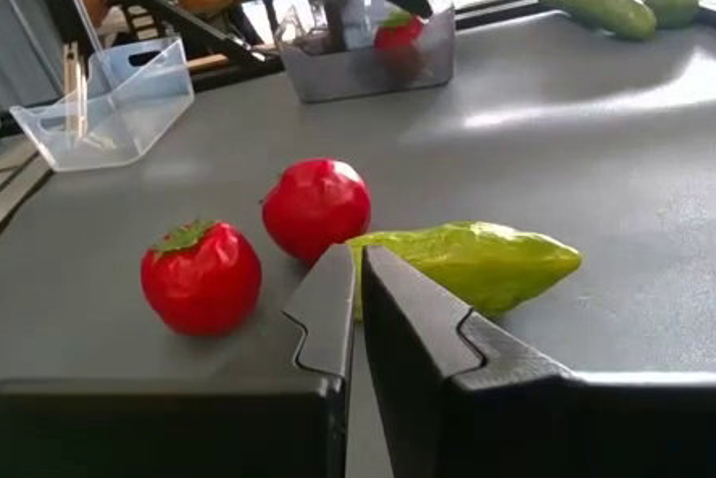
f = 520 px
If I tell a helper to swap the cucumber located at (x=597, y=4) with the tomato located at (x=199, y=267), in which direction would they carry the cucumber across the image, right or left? Left.
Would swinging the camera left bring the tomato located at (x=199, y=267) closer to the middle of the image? Yes.
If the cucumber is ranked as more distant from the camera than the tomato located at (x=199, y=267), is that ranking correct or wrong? Correct.
